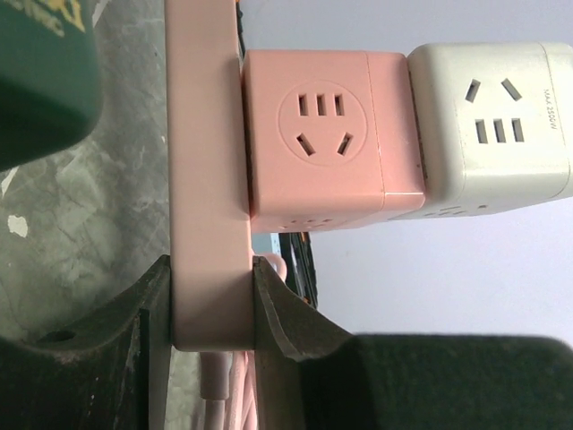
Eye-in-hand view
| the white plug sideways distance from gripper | Right by 3.5 inches |
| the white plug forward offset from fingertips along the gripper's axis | 0.5 inches |
